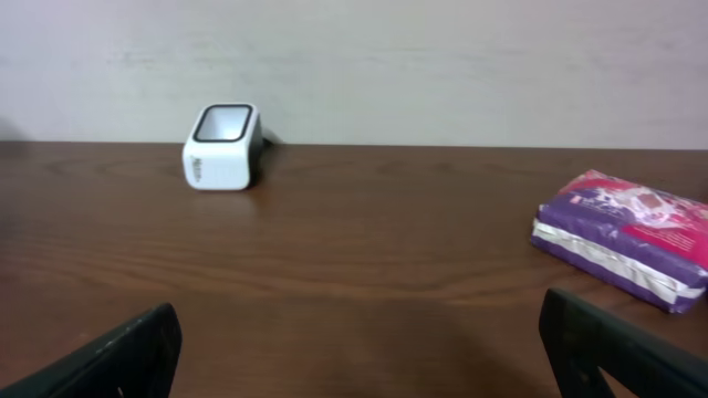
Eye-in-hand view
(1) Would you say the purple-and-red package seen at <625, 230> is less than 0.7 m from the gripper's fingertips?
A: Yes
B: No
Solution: A
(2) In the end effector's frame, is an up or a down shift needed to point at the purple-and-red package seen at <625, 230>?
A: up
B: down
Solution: B
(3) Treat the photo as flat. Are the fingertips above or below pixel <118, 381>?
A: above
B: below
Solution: A
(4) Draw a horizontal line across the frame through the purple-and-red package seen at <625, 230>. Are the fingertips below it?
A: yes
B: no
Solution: A
